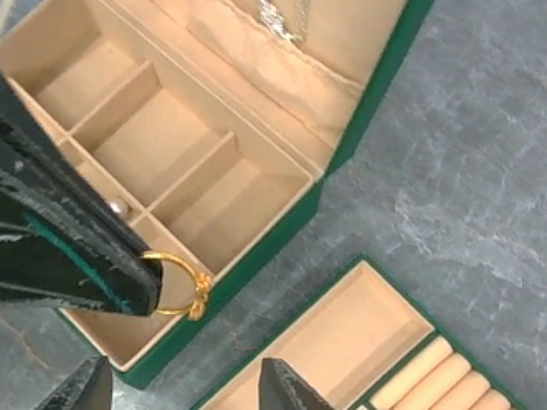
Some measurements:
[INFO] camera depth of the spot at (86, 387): 114 millimetres
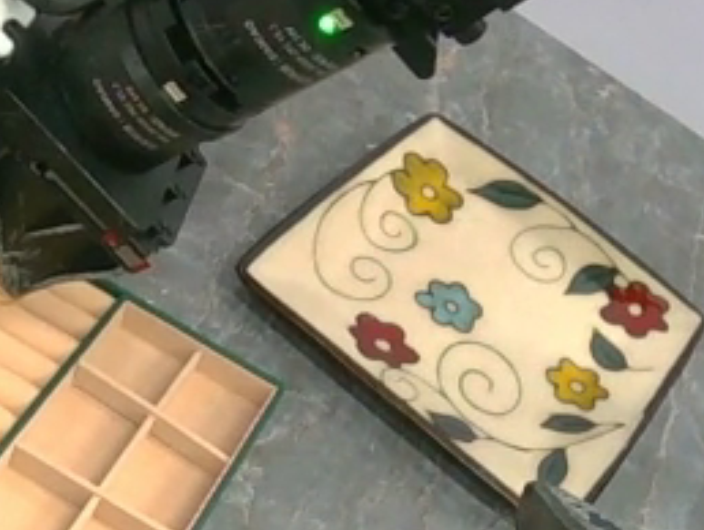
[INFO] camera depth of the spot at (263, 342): 541 millimetres
